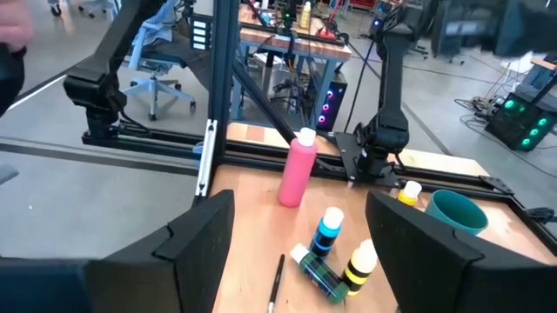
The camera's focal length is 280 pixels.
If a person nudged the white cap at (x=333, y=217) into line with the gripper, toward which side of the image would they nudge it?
left
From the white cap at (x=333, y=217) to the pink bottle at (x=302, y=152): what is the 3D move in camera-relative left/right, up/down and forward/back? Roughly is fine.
left: 2 in / up: 4 in / forward: 3 in
